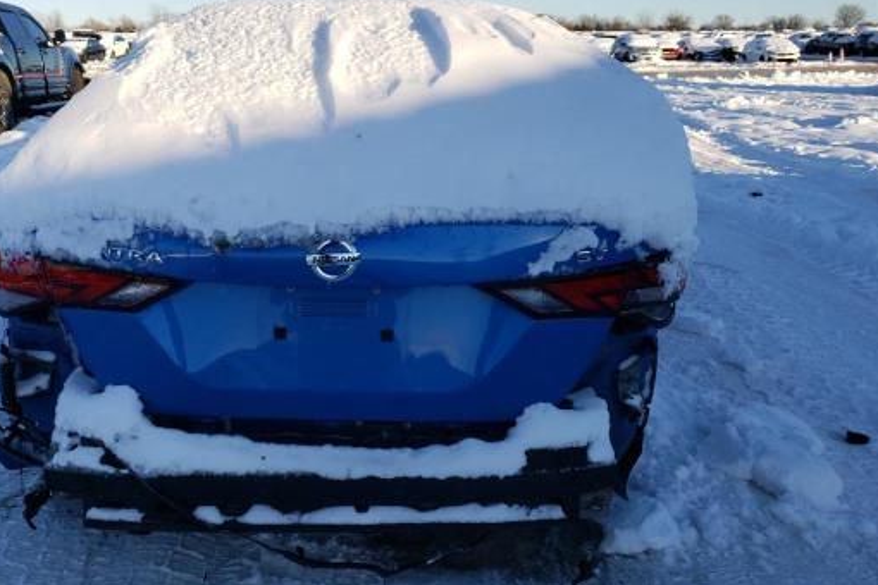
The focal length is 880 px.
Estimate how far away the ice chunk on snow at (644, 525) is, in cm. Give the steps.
Opposite edges: (606, 532), (684, 532)
Actual span ≈ 25.2 cm
Apparent span = 684 - 606 = 78 px
Distance = focal length × actual span / apparent span = 880 × 25.2 / 78 = 284.3 cm
